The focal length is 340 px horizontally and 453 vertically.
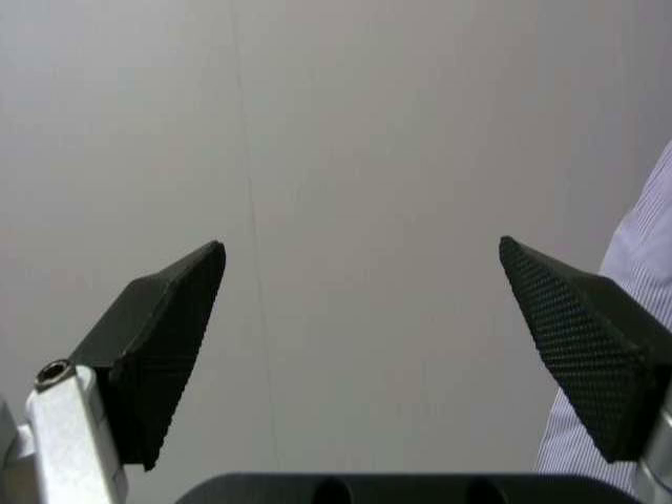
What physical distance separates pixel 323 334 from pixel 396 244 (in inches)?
7.34

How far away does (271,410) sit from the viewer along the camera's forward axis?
688mm

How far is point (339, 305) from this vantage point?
63.0 centimetres

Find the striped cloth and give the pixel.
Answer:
[648,253]

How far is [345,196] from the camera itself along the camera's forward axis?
0.62 meters

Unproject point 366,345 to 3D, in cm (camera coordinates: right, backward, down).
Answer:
(6.1, -61.4, 12.5)

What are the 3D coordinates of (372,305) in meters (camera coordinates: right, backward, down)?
(0.070, -0.609, 0.069)

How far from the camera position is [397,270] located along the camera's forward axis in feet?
1.94

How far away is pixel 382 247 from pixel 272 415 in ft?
1.12

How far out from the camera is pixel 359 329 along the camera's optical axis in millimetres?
618

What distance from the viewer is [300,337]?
2.165 ft

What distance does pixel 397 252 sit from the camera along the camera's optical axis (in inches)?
23.29

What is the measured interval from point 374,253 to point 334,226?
84mm

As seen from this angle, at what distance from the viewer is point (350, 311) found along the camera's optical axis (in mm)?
624

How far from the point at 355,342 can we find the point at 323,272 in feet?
0.37
